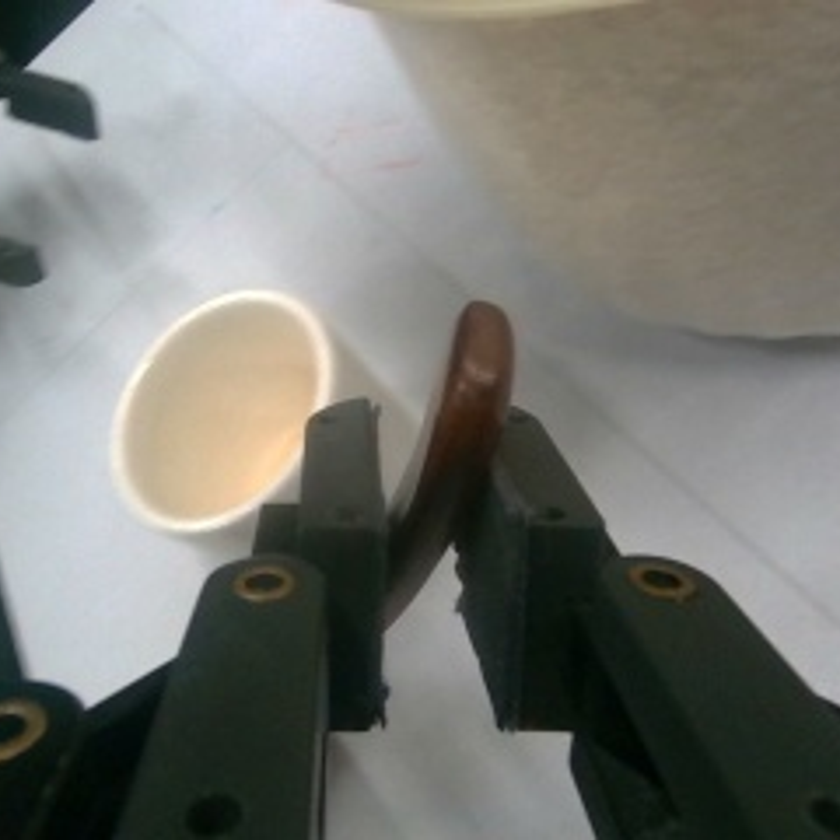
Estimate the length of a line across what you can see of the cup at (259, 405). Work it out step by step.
Real span ≈ 6.5 cm
Edges: (115, 457), (362, 369)
Apparent span = √((362 − 115)² + (457 − 369)²) = 262 px
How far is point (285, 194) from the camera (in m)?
0.310
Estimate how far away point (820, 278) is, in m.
0.144
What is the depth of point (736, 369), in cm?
19.2
